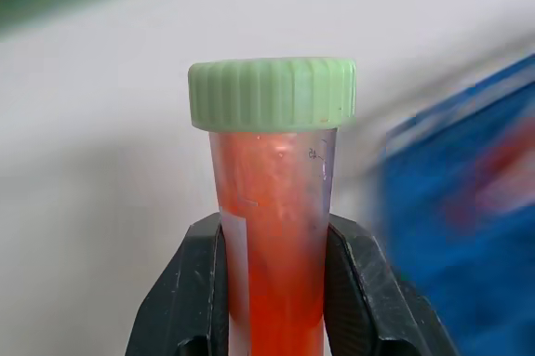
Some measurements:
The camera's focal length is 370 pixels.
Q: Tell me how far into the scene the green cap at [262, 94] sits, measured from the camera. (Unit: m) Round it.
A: Somewhere near 0.07 metres.
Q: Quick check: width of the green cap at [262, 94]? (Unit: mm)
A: Around 13 millimetres across.
